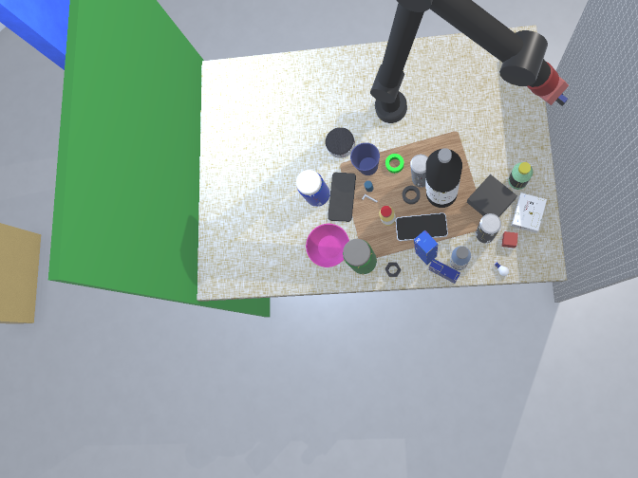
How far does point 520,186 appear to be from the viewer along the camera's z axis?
1409mm

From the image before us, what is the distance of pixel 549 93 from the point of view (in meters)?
1.067

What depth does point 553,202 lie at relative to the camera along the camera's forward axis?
55.59 inches

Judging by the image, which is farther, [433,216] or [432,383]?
[432,383]

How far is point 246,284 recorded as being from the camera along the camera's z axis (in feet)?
5.069

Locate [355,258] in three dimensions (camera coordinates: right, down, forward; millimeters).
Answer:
(93, 49, 1340)

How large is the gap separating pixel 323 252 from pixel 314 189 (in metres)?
0.195

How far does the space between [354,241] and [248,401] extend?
114.9cm

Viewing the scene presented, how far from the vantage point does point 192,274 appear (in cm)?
154.5

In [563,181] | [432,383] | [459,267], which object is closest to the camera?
[459,267]

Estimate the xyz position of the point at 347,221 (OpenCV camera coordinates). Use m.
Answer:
(0.080, -0.050, 1.512)

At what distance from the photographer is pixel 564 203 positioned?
180.1cm

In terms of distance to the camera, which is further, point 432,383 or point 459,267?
point 432,383

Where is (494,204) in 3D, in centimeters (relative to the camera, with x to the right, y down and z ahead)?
(47.5, -9.4, 140.4)

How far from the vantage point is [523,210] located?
4.581ft

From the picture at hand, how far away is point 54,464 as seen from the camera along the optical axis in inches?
91.43

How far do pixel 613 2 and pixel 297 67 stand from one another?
88.6 cm

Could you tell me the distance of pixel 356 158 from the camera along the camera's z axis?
1508 millimetres

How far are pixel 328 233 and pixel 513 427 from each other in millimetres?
1126

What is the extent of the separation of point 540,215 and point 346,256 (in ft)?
1.770

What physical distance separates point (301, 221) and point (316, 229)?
0.220ft

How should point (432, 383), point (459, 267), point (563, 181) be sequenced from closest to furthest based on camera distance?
1. point (459, 267)
2. point (563, 181)
3. point (432, 383)
